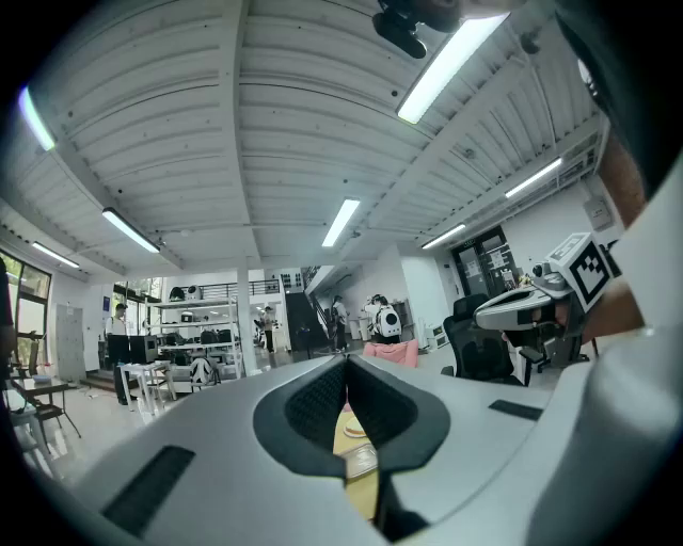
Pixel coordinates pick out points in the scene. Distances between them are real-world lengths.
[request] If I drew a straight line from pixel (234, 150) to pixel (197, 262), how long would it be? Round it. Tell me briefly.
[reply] Straight-line distance, pixel (234, 150) to pixel (197, 262): 329 cm.
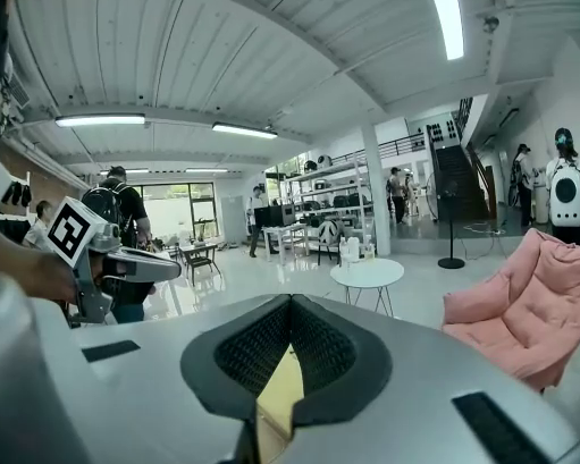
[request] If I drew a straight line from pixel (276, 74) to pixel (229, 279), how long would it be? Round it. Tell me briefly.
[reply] Straight-line distance, pixel (276, 74) to pixel (229, 279): 341 cm.
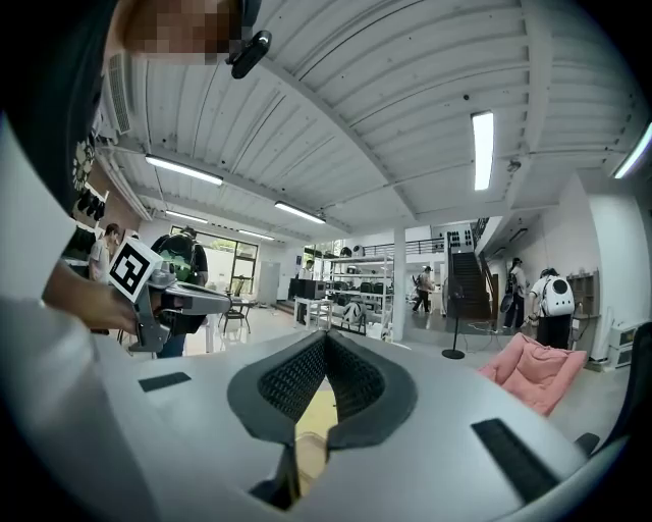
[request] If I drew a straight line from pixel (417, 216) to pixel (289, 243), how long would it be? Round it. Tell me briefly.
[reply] Straight-line distance, pixel (417, 216) to pixel (289, 243): 415 cm.
